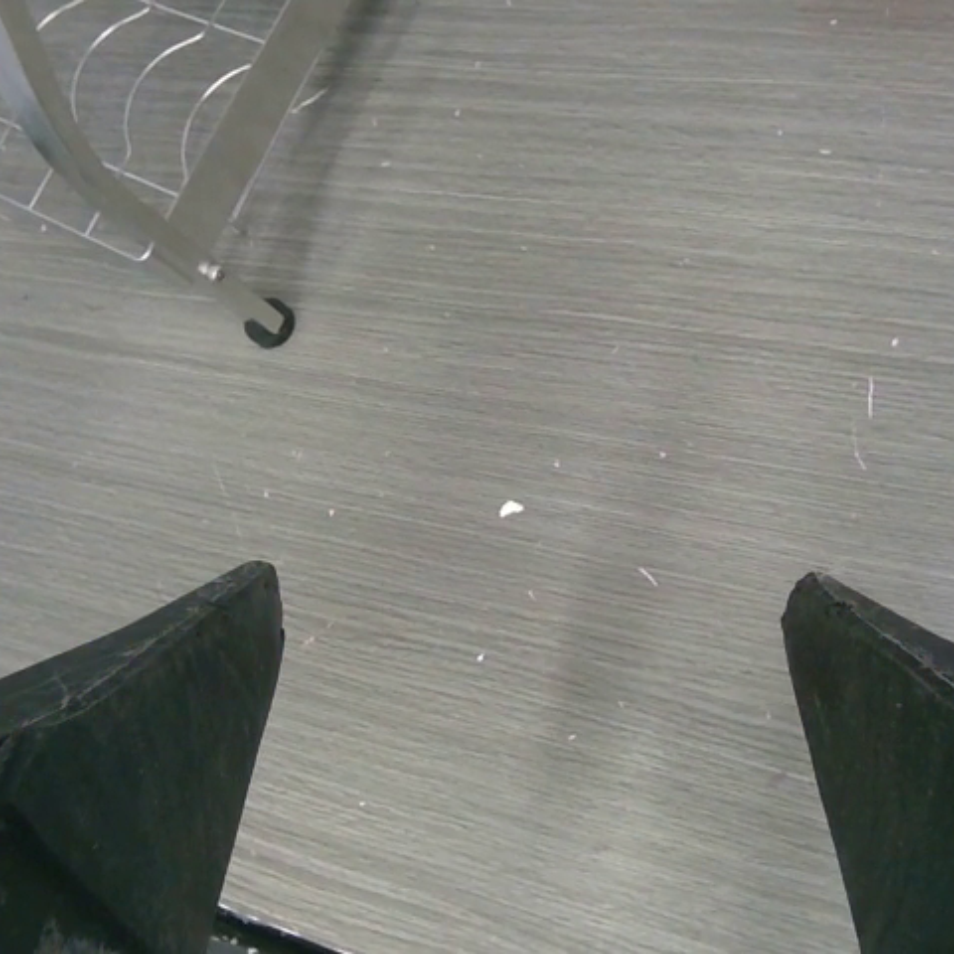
Sideways move to line up with the dish rack at x=169, y=90, please. (in centimeters) Use a full sentence. The lateral offset of the dish rack at x=169, y=90 from the gripper fingertips is 19.8 cm left.
For this image, determine the depth of the dish rack at x=169, y=90. (in centimeters) Use a full sentence. From the viewpoint of this photo, the dish rack at x=169, y=90 is 45.6 cm away.
